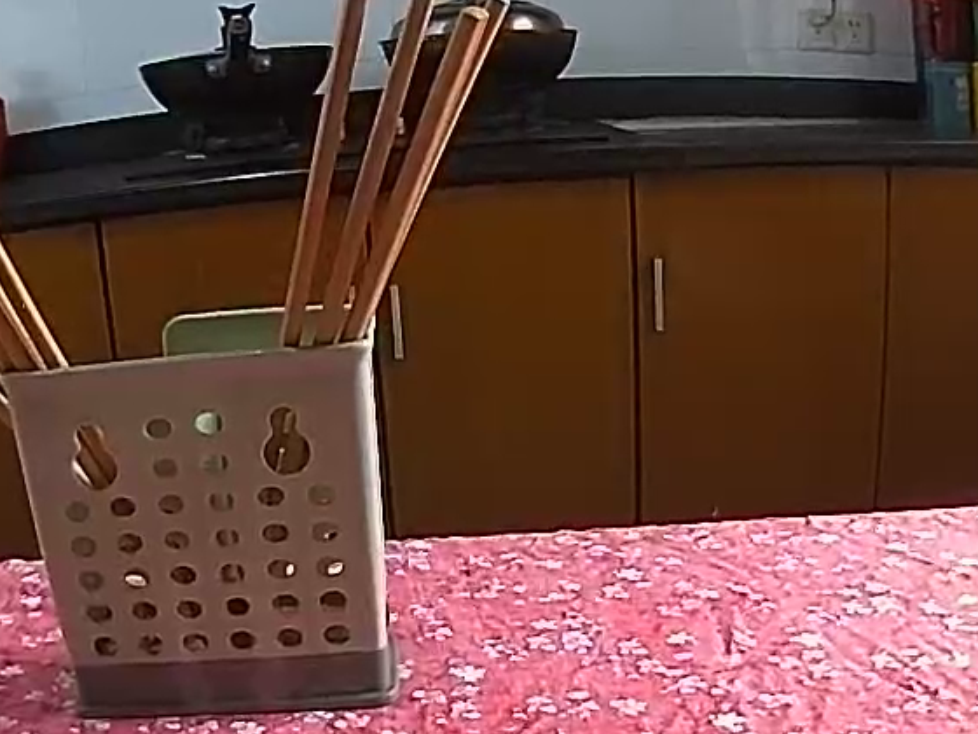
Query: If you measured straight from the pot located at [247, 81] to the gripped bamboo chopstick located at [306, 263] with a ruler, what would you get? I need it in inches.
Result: 53 in
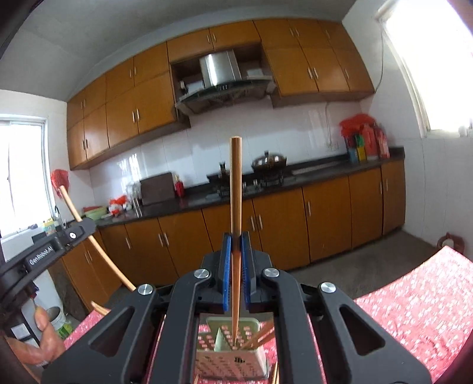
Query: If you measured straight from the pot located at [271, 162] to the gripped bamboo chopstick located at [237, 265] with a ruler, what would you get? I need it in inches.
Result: 55 in
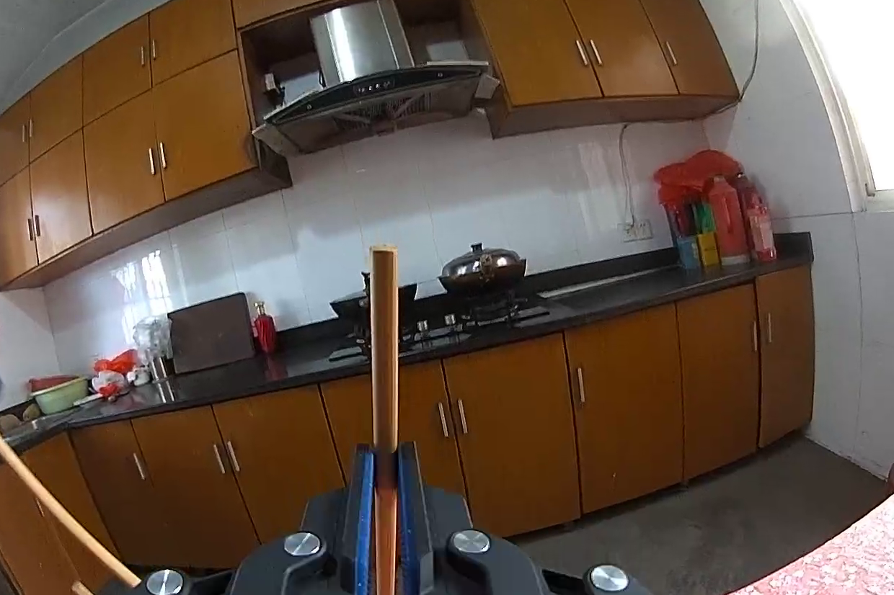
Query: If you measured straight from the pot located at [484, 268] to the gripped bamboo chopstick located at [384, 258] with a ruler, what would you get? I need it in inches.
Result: 55 in
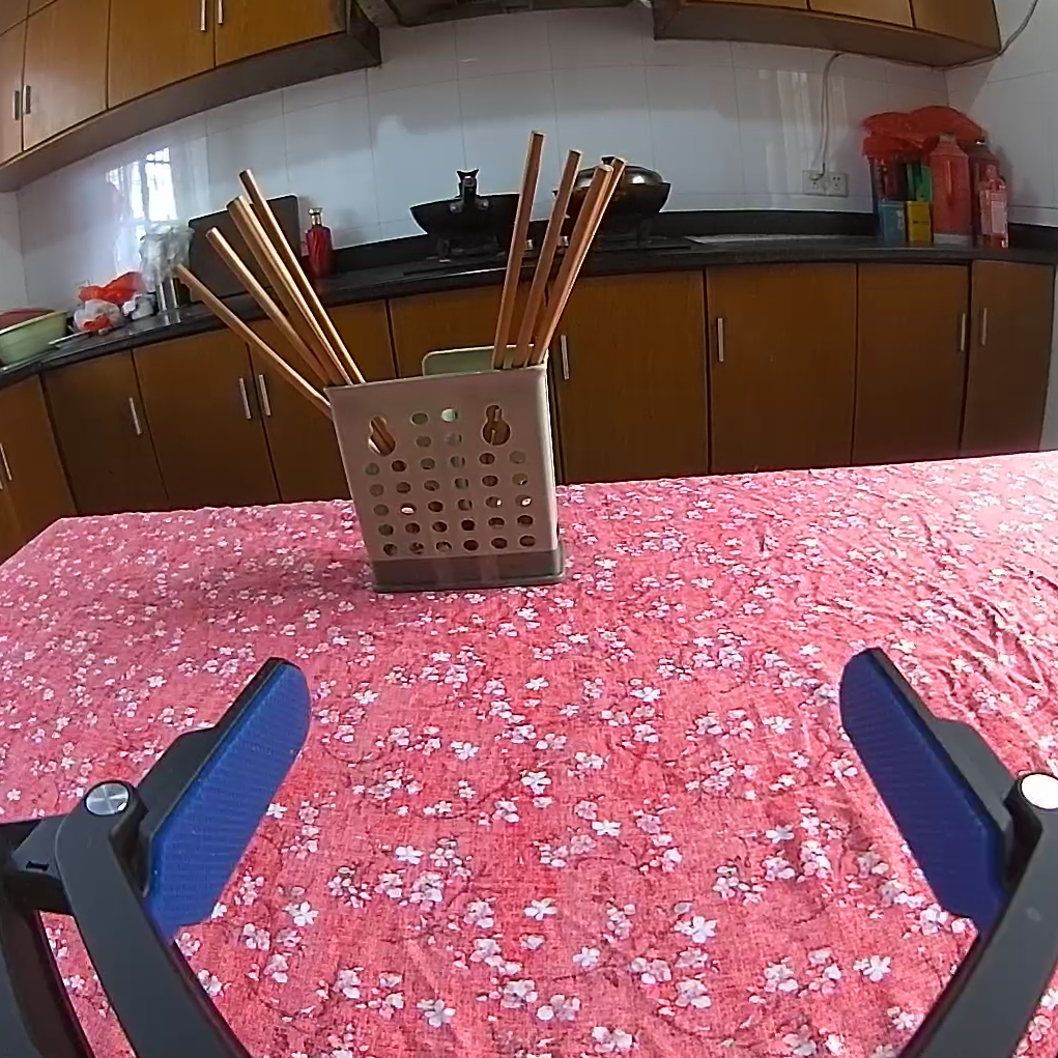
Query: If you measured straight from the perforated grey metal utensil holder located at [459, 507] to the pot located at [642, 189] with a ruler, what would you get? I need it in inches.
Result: 56 in
